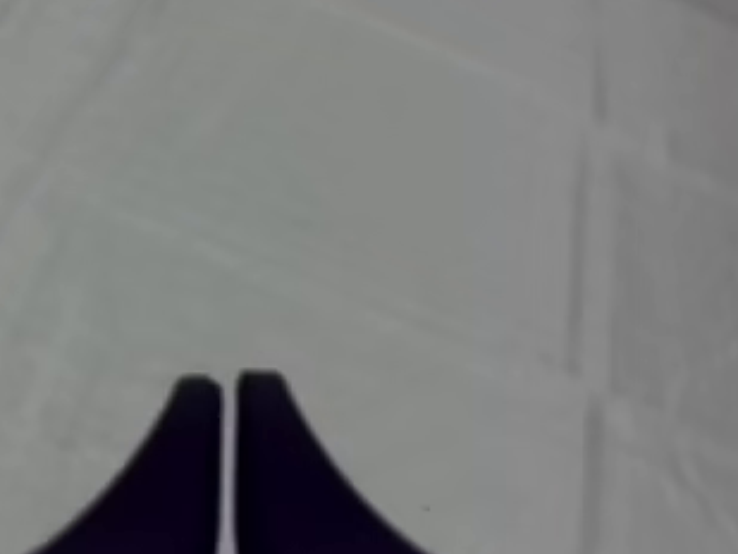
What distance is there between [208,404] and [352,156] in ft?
0.966

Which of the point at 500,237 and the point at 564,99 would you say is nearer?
the point at 500,237

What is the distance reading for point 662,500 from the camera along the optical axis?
334 mm

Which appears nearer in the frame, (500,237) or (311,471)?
(311,471)

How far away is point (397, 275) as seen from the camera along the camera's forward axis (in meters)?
0.360

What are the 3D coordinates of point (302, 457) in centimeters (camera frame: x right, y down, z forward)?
(-0.7, 1.9, 9.5)

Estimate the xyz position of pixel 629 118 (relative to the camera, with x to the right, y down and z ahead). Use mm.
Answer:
(143, -85, 490)

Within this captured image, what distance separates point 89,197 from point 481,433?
16.8 cm

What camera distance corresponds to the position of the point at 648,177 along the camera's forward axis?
1.505 ft

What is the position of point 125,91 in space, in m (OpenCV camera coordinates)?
(-0.102, -0.078, 0.377)

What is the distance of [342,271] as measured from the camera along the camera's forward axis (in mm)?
352

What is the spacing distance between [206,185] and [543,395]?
153mm

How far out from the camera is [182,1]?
0.427m

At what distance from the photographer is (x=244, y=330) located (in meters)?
0.321

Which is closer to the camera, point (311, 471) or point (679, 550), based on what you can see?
point (311, 471)

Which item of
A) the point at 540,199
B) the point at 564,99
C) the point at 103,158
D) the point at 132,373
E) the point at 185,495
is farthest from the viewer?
the point at 564,99

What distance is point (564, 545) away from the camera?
30.8 cm

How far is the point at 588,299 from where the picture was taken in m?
0.388

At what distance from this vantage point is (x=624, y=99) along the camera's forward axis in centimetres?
50.0

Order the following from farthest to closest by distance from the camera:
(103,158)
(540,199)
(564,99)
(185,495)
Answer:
(564,99)
(540,199)
(103,158)
(185,495)

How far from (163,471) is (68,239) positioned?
250 millimetres

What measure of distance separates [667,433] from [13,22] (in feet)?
1.084

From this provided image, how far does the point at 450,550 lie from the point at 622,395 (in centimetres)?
10.7
